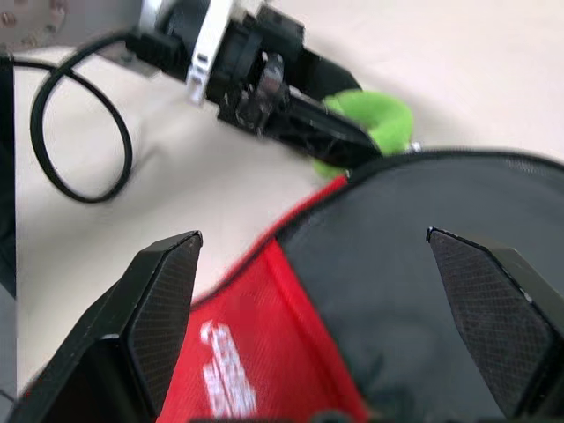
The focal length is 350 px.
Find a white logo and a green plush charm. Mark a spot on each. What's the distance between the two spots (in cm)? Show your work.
White logo: pixel (232, 396), depth ≈ 13.9 cm
Green plush charm: pixel (381, 114), depth ≈ 22.1 cm
Gap in the image plane ≈ 16.1 cm
Depth gap = 22.1 - 13.9 = 8.2 cm
Straight-line distance = √(gap in the image plane² + depth gap²) = √(16.1² + 8.2²) = 18.1 cm
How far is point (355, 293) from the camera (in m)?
0.167
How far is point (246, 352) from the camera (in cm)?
14.8
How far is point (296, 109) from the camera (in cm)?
19.3
